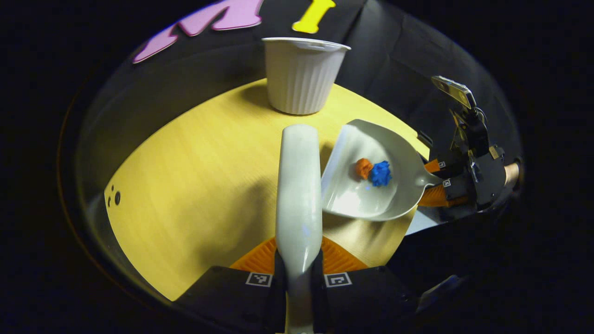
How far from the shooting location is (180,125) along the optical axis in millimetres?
370

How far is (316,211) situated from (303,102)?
0.358 metres

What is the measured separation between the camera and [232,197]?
289 mm

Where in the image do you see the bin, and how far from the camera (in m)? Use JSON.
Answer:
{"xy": [301, 76], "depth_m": 0.286}

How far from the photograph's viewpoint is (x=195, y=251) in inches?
8.39

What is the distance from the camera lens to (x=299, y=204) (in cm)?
11.3

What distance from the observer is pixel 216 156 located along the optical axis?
0.336 m

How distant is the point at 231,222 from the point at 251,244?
64mm

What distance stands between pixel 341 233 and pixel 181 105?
62.0cm

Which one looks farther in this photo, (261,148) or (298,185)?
(261,148)

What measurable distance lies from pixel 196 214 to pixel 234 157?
0.179m

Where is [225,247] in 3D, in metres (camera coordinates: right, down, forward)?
(-0.140, 0.175, 0.232)

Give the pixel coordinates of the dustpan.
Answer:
[352,194]

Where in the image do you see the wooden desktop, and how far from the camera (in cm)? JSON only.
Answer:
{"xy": [194, 185], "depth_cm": 28.9}

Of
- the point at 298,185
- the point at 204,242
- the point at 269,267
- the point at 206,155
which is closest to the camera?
the point at 269,267

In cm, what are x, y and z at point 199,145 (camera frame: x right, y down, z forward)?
(-26.8, -7.6, 34.4)

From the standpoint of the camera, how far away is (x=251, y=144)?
36.2 centimetres

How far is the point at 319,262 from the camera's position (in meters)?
0.085

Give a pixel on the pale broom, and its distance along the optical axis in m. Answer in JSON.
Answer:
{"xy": [299, 185], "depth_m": 0.120}

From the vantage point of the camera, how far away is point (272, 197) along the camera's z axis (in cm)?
29.5

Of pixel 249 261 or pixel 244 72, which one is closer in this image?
pixel 249 261
